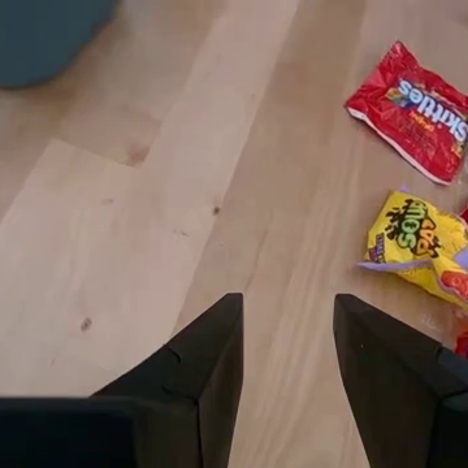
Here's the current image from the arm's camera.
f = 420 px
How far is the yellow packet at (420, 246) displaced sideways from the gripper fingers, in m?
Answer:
right: 0.073 m
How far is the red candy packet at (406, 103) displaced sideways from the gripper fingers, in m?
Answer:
right: 0.085 m
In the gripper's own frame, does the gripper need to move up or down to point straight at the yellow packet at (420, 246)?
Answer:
down
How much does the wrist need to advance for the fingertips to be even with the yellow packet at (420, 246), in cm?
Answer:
~10.6 cm
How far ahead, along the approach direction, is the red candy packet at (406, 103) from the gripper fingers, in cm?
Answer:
~18.9 cm
